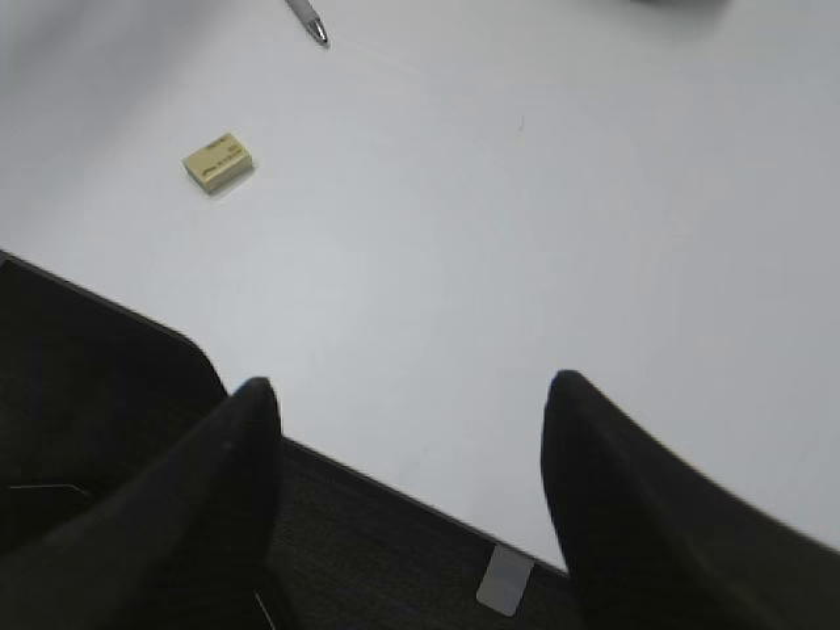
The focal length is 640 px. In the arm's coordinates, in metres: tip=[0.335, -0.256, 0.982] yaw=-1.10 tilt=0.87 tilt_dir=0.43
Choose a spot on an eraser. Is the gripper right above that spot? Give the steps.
Eraser: at (223, 160)
Spot straight below the gripper: (378, 572)
Error right in the picture ≈ -0.097 m
Error up in the picture ≈ 0.194 m
Picture right, in the arm's axes = (cos(yaw), sin(yaw)) = (cos(-1.10), sin(-1.10)) = (0.454, -0.891)
Picture up, in the arm's axes = (-sin(yaw), cos(yaw)) = (0.891, 0.454)
Move = error right × picture right + error up × picture up = -0.097 × (0.454, -0.891) + 0.194 × (0.891, 0.454) = (0.129, 0.175) m
Goal = tip + move = (0.335, -0.256) + (0.129, 0.175) = (0.464, -0.081) m
Distance to move = √(0.129² + 0.175²) = 0.217 m
Lined up (within 0.02 m)? 0.217 ≥ 0.02, so no
